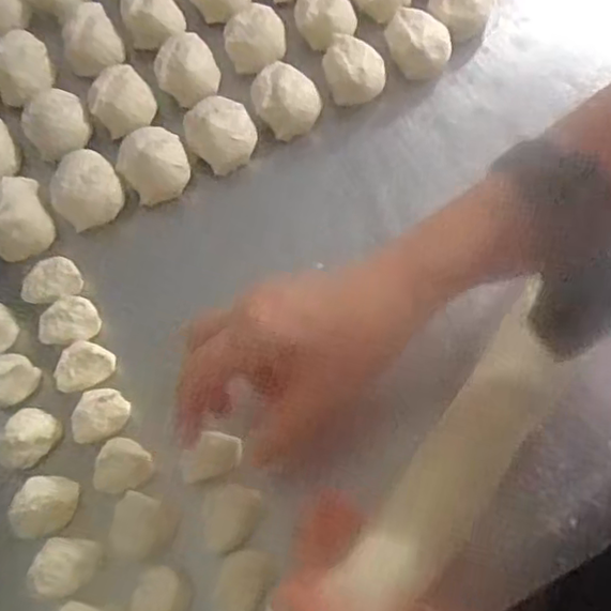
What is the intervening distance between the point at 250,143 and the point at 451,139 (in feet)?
0.495

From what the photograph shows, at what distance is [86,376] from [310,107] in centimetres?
24.5

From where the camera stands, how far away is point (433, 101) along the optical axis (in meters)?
0.515

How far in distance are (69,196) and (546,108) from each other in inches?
14.25

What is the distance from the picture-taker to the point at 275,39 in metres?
0.515

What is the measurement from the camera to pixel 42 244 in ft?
1.552

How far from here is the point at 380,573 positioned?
1.044 ft

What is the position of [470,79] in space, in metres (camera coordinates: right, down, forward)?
(0.131, -0.180, 0.529)

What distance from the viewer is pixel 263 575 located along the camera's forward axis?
0.386 m

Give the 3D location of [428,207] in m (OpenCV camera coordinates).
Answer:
(0.088, -0.071, 0.482)

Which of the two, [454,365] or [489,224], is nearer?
[489,224]

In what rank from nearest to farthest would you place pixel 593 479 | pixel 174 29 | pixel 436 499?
pixel 436 499 → pixel 593 479 → pixel 174 29

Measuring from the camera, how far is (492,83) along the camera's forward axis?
0.525 meters

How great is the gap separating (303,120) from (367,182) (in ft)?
0.218

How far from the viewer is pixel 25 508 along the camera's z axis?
393mm

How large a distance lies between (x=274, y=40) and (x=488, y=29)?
17.4cm

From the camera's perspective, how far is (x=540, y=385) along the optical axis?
38.8cm

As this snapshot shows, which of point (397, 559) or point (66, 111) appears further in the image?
point (66, 111)

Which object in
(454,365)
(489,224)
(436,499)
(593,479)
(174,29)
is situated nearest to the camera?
(489,224)

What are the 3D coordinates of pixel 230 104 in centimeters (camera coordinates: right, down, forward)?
(-5.4, -14.6, 48.3)

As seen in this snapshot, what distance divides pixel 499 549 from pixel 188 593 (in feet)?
0.584

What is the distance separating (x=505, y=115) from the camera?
51.3 cm

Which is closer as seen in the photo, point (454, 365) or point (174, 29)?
point (454, 365)
